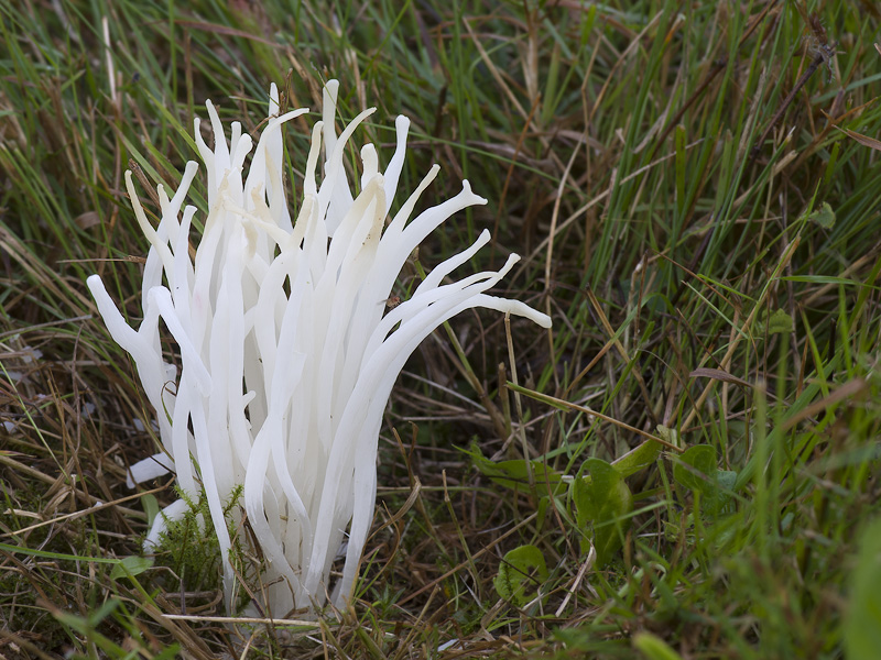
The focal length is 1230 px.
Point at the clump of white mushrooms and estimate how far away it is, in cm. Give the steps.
Position in the image: (286, 340)
Edges: (264, 608), (326, 85)
Size in pixels = sqrt((326 - 264)**2 + (608 - 85)**2) = 527 px
True size ~ 7.9 cm
Depth = focal length * true size / size in pixels = 1230 * 7.9 / 527 = 18.4 cm
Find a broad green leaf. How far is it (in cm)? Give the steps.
Position in the image: (602, 506)
Edges: (596, 459), (609, 559)
Size in pixels = sqrt((609 - 596)**2 + (559 - 459)**2) = 101 px
True size ~ 1.6 cm
Depth = focal length * true size / size in pixels = 1230 * 1.6 / 101 = 19.5 cm
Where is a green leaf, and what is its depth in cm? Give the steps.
Position in the image: (517, 472)
Edges: (466, 452), (562, 482)
Size in pixels = sqrt((562 - 466)**2 + (482 - 452)**2) = 101 px
True size ~ 1.7 cm
Depth = focal length * true size / size in pixels = 1230 * 1.7 / 101 = 20.7 cm
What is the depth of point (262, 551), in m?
0.188
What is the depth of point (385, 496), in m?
0.220
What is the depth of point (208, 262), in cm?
18.4
